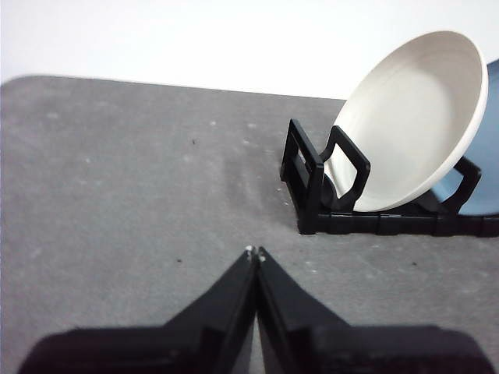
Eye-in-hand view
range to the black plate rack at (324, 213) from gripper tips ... 23 centimetres
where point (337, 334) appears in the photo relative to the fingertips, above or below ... Below
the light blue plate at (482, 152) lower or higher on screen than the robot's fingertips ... Higher
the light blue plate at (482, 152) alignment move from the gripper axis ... Right 26 centimetres / down 3 centimetres
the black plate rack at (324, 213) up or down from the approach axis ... Down
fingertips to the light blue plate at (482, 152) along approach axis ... 28 centimetres
